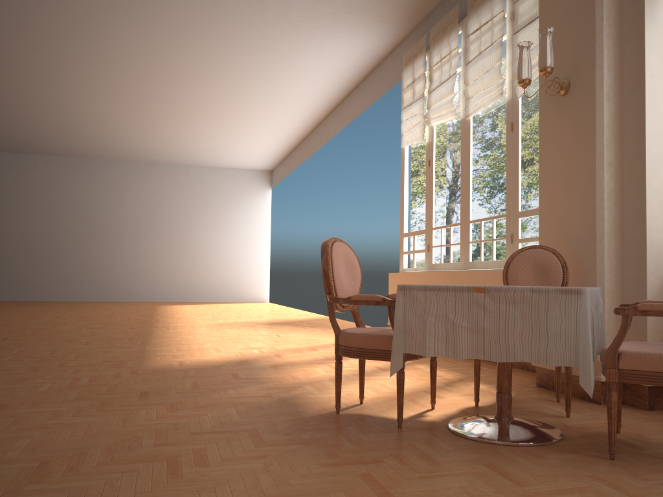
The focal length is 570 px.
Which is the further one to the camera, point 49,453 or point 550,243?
point 550,243

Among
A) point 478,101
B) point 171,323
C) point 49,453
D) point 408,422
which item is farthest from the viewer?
point 171,323

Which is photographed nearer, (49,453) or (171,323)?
(49,453)

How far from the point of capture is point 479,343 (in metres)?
2.38

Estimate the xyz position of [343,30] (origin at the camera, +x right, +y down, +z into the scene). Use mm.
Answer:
(159, -2977, 7600)

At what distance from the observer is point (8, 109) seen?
37.7 ft

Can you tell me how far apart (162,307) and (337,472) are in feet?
39.0

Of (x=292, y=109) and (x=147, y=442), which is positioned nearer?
(x=147, y=442)

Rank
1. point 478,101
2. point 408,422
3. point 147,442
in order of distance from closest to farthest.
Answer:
point 147,442, point 408,422, point 478,101

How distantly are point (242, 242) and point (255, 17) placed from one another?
34.0 ft

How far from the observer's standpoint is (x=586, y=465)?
2191mm

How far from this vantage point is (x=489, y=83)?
5370mm

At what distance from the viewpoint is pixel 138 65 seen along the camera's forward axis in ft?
29.4

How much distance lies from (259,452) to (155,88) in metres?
9.03

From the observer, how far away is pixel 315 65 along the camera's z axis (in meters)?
8.85

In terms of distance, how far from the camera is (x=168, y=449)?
90.9 inches

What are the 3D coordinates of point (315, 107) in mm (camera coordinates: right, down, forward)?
(-304, -2835, 11012)

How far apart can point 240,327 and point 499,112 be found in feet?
15.3

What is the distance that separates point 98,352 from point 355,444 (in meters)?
3.60

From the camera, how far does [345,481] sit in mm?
1971

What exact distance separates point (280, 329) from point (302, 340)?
1.55m

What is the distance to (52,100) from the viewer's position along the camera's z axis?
10.8 meters

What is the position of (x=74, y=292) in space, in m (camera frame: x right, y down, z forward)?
(-7.07, 1.01, 15.81)
